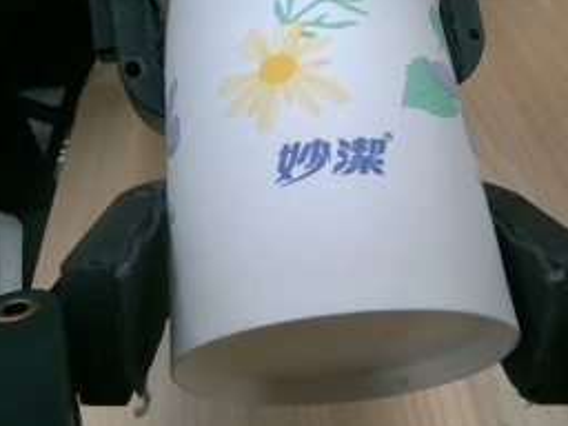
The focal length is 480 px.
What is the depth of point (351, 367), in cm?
8.2
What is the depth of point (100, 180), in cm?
29.8
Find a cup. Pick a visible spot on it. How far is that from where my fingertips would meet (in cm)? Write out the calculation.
Where the fingertips would meet: at (312, 216), depth ≈ 11.2 cm
Cup: at (327, 198), depth ≈ 6.8 cm
Ahead = object depth - fingertip depth = 6.8 - 11.2 = -4.4 cm
Right of the fingertips ≈ -0.1 cm
Down from the fingertips ≈ -0.5 cm
Distance = sqrt(ahead^2 + right^2 + down^2) = sqrt((-4.4)^2 + (-0.1)^2 + (-0.5)^2) = 4.4 cm
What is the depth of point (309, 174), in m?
0.070
